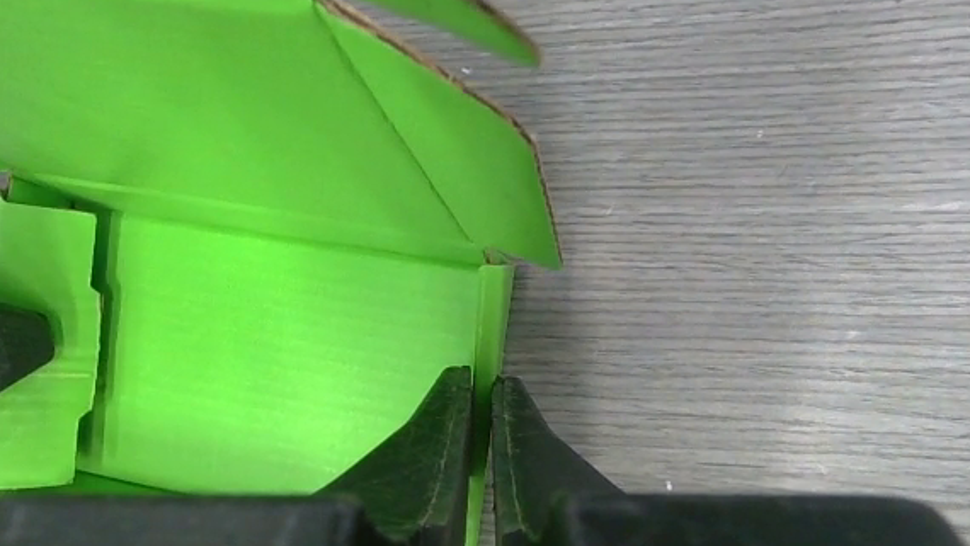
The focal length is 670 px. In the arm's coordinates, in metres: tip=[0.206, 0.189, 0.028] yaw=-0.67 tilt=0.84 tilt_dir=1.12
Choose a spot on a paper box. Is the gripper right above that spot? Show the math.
Paper box: at (264, 218)
Spot straight below the gripper: (480, 390)
Error right in the image ≈ -0.052 m
Error up in the image ≈ 0.039 m
Image right, in the arm's axes = (cos(yaw), sin(yaw)) = (cos(-0.67), sin(-0.67)) = (0.784, -0.621)
Image up, in the arm's axes = (-sin(yaw), cos(yaw)) = (0.621, 0.784)
Move = error right * image right + error up * image up = -0.052 * (0.784, -0.621) + 0.039 * (0.621, 0.784) = (-0.017, 0.063) m
Goal = tip + move = (0.206, 0.189) + (-0.017, 0.063) = (0.189, 0.252) m
Length of the move = sqrt((-0.017)^2 + 0.063^2) = 0.065 m
Lined up (within 0.02 m)? 0.065 >= 0.02, so no
